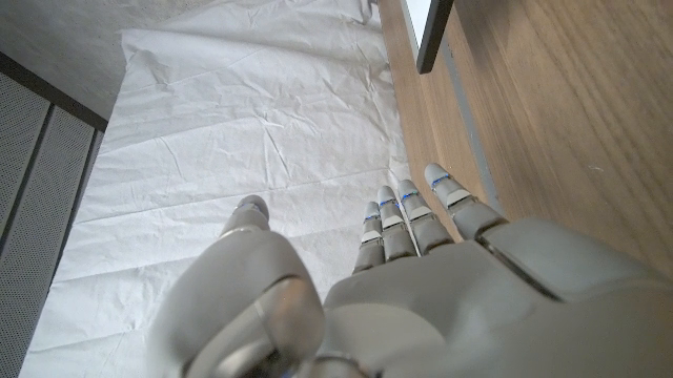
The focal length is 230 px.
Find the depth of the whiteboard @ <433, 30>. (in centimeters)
Approximately 17.9 centimeters.

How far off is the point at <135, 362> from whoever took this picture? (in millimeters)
Approximately 442 millimeters.

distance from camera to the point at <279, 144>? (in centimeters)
Approximately 58.9 centimeters.

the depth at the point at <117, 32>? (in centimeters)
Approximately 95.1 centimeters.

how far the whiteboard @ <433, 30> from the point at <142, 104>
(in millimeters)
Approximately 847 millimeters.

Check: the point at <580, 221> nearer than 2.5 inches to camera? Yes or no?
No.

